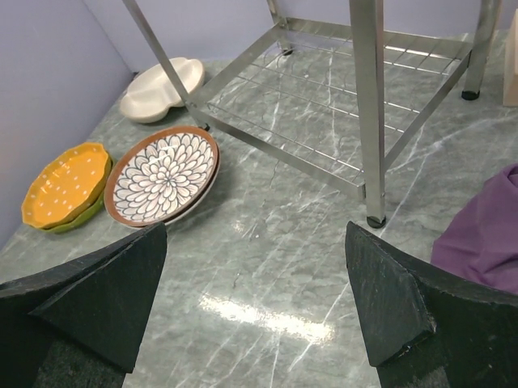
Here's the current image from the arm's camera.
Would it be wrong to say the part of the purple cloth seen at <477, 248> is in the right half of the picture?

no

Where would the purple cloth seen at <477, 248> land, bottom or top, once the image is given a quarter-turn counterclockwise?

top

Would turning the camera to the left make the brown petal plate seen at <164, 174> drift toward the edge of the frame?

no

